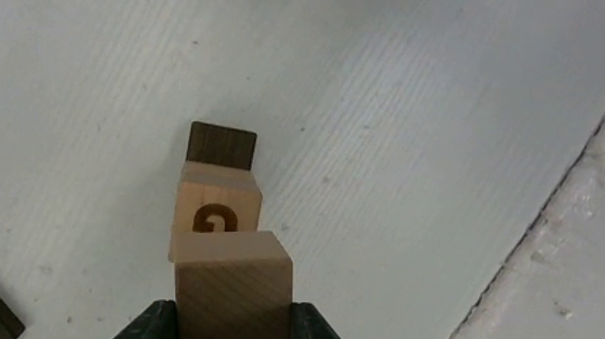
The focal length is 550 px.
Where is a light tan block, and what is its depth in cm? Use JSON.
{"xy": [233, 277], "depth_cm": 14.0}
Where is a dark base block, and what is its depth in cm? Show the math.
Position in the image: (224, 141)
Edges: (190, 140), (253, 152)
Span in pixels = √((253 - 190)² + (152 - 140)²) = 64 px
Real span ≈ 2.9 cm
Distance from the camera = focal length · real span / span in pixels = 550 · 2.9 / 64 = 24.9 cm
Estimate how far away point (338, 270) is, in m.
0.295
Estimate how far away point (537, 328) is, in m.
0.305
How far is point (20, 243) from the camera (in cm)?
27.9
